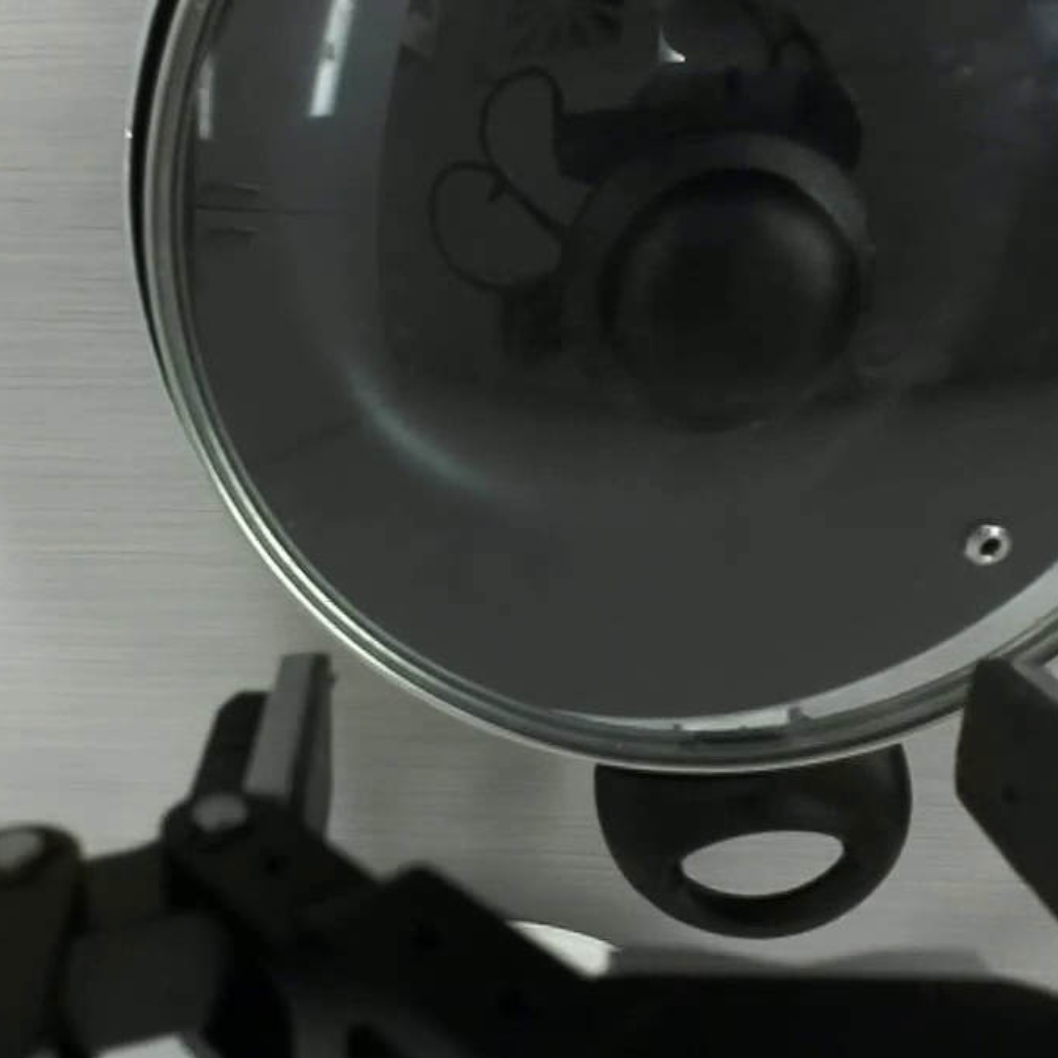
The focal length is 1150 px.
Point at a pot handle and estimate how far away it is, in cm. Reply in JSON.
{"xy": [753, 800], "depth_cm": 33.3}
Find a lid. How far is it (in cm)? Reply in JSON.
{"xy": [675, 535], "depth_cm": 35.4}
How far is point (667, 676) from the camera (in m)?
0.329
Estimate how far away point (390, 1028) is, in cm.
8.7
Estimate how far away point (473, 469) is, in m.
0.359
